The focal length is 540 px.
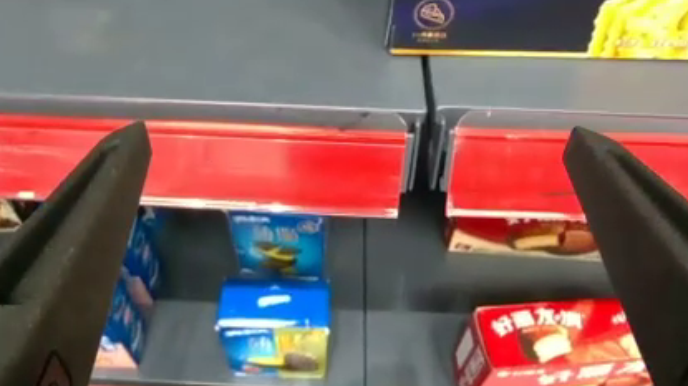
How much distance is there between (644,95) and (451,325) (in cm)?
43.6

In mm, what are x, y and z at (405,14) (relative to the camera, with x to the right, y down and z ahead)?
(26, -76, 226)

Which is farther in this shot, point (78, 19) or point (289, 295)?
point (289, 295)

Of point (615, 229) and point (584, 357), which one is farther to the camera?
point (584, 357)

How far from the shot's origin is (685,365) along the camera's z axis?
0.288 ft

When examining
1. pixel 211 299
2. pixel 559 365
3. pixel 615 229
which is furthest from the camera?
pixel 211 299

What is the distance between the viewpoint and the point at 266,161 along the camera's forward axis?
22.9 centimetres

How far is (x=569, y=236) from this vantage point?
0.634 meters

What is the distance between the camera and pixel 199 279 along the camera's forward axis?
636 millimetres

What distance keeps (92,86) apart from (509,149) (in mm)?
182

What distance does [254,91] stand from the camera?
23.2cm

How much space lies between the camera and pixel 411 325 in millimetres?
622

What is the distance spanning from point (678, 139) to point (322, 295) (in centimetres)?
33.9

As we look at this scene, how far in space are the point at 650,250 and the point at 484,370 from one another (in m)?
0.445

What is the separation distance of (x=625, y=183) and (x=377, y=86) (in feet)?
0.463

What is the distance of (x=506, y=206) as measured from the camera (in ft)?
0.776

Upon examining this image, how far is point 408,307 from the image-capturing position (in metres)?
0.633

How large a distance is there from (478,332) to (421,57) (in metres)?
0.340

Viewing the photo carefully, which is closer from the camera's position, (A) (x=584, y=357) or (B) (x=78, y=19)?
(B) (x=78, y=19)

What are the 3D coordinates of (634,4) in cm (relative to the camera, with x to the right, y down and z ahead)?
(11.8, -7.7, 22.0)

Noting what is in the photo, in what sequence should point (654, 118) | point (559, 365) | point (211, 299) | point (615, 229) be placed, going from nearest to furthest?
point (615, 229)
point (654, 118)
point (559, 365)
point (211, 299)

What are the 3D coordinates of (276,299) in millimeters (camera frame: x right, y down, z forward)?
(-63, 95, 496)

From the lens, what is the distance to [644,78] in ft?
0.772
